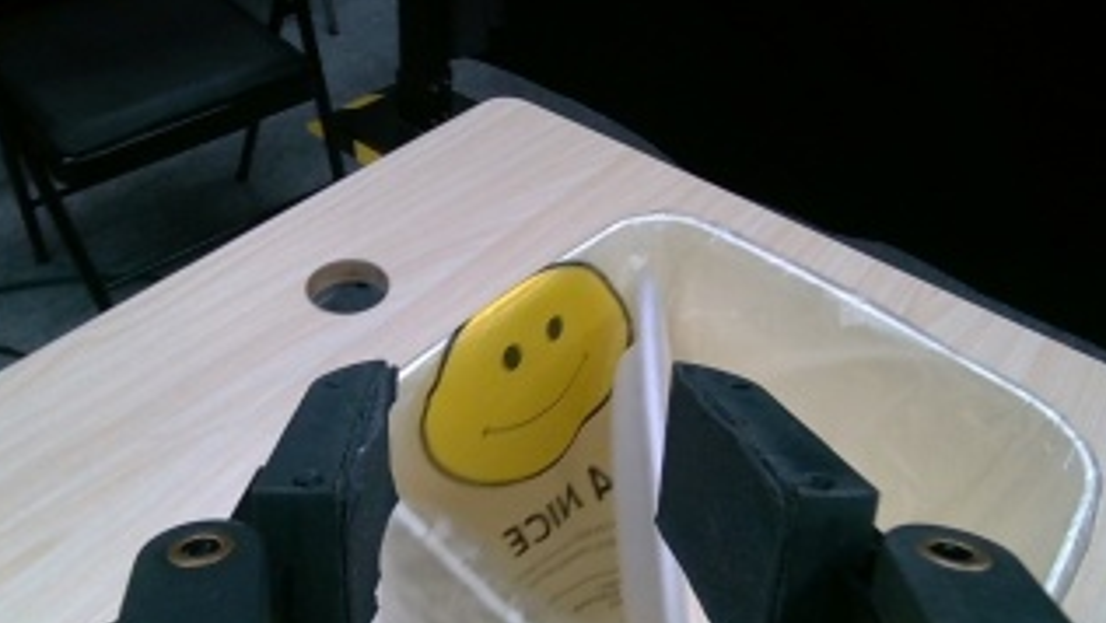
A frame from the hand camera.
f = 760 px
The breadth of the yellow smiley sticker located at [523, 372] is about 9 cm.
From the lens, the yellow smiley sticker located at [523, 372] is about 24 cm away.
